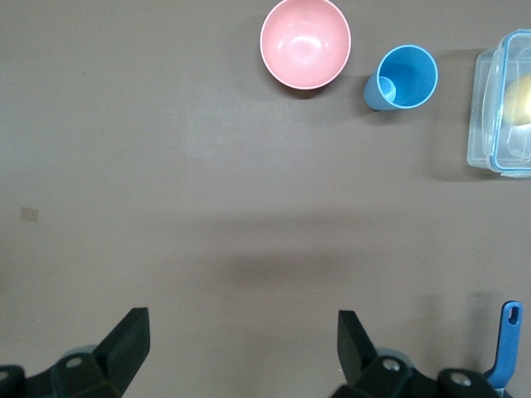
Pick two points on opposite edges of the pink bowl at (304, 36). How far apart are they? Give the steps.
True size ≈ 13.6 cm
Edge pixels: (260, 44), (350, 44)
Apparent size = 350 - 260 = 90 px
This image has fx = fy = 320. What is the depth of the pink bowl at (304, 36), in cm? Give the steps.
Distance from the camera = focal length × true size / apparent size = 320 × 13.6 / 90 = 48.4 cm
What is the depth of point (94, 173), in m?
0.546
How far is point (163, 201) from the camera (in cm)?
55.3
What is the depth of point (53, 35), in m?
0.519
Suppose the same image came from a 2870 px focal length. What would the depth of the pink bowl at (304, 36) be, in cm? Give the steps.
Distance from the camera = focal length × true size / apparent size = 2870 × 13.6 / 90 = 433.7 cm
